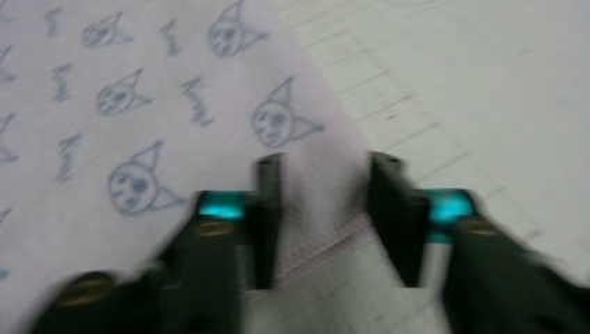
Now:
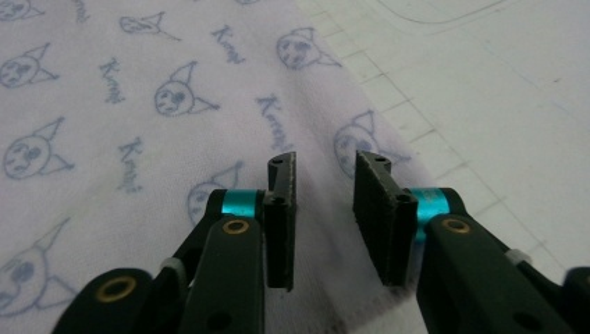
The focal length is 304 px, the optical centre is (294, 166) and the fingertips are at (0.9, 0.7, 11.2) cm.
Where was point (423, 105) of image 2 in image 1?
[401, 75]
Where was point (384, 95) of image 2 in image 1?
[364, 68]
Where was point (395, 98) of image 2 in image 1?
[373, 71]
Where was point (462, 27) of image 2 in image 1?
[439, 7]
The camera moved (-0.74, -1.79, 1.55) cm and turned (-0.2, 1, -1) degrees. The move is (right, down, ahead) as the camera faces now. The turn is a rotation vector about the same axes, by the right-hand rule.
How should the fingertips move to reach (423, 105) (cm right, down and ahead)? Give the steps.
Match in image 1: (401, 75)
Lens distortion: small
With the camera's turn undone = (401, 75) rotated by (0.2, -1, 1) degrees = (397, 76)
Disparity in y = 76 - 105 = -29 px
Pixels from centre = 76 - 166 = -90 px
Depth = (focal length × move down - pixels from centre × move ahead) / disparity = (304 × (-1.79) - (-90) × 1.55) / (-29) = (-544.16 - (-139.5)) / (-29) = -404.66 / (-29) = 14.0 cm
Right of the camera = (x - centre x) × depth / focal length = (423 - 294) × 14.0 / 304 = 5.9 cm
Down from the camera = (y - centre y) × depth / focal length = (105 - 166) × 14.0 / 304 = -2.8 cm
From the fingertips = (right, down, depth) - fingertips = (5.9, -2.8, 14.0) - (0.9, 0.7, 11.2) = (5.0, -3.5, 2.8) cm
Would the fingertips close on that exact spot? no
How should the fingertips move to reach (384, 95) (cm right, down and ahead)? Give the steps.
Match in image 1: (364, 68)
Lens distortion: small
With the camera's turn undone = (364, 68) rotated by (0.2, -1, 1) degrees = (360, 68)
Disparity in y = 68 - 95 = -27 px
Pixels from centre = 68 - 166 = -98 px
Depth = (focal length × move down - pixels from centre × move ahead) / disparity = (304 × (-1.79) - (-98) × 1.55) / (-27) = (-544.16 - (-151.9)) / (-27) = -392.26 / (-27) = 14.5 cm
Right of the camera = (x - centre x) × depth / focal length = (384 - 294) × 14.5 / 304 = 4.3 cm
Down from the camera = (y - centre y) × depth / focal length = (95 - 166) × 14.5 / 304 = -3.4 cm
From the fingertips = (right, down, depth) - fingertips = (4.3, -3.4, 14.5) - (0.9, 0.7, 11.2) = (3.4, -4.1, 3.3) cm
Would the fingertips close on that exact spot? no
